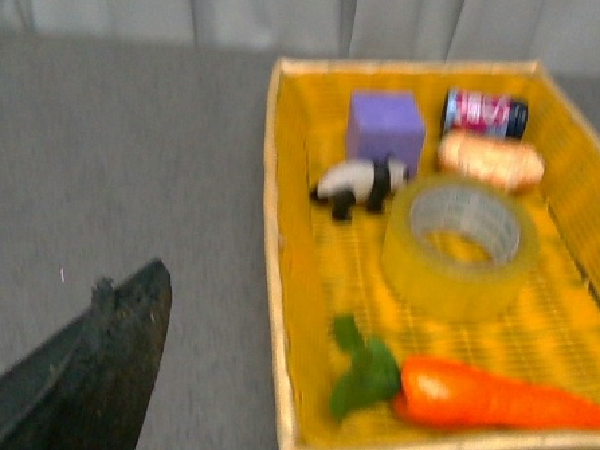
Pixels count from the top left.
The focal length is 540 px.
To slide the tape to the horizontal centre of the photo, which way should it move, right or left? Left.
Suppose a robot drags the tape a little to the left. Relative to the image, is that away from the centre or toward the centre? Toward the centre.
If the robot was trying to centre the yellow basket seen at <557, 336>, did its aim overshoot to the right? No.
